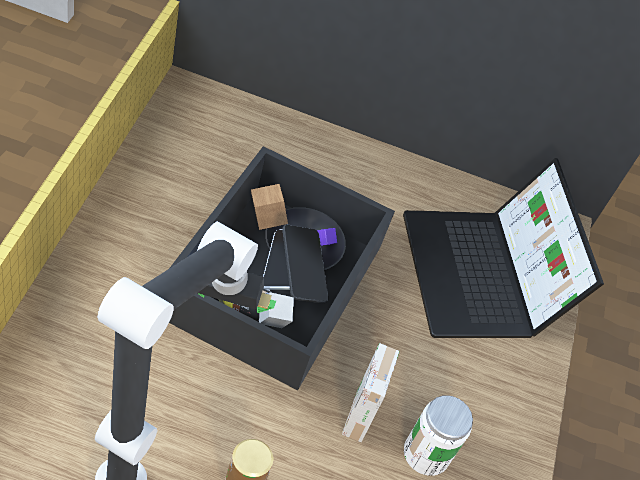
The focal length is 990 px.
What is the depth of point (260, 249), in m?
1.992
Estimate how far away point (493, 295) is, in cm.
202.8
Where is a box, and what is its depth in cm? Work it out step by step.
Pixel: (370, 392)
Edges: (359, 387), (383, 398)
Span in pixels = √((383 - 359)² + (398 - 387)²) = 26 px
Real span ≈ 4.3 cm
Depth = focal length · real span / span in pixels = 990 · 4.3 / 26 = 163.7 cm
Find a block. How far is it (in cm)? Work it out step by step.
Pixel: (279, 312)
Edges: (274, 326), (280, 295)
Span in pixels = √((280 - 274)² + (326 - 295)²) = 32 px
Real span ≈ 5.8 cm
Depth = focal length · real span / span in pixels = 990 · 5.8 / 32 = 179.4 cm
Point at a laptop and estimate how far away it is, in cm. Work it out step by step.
Pixel: (503, 262)
Edges: (420, 290), (585, 233)
Span in pixels = √((585 - 420)² + (290 - 233)²) = 175 px
Real span ≈ 34.5 cm
Depth = focal length · real span / span in pixels = 990 · 34.5 / 175 = 195.2 cm
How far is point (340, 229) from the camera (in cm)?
200.3
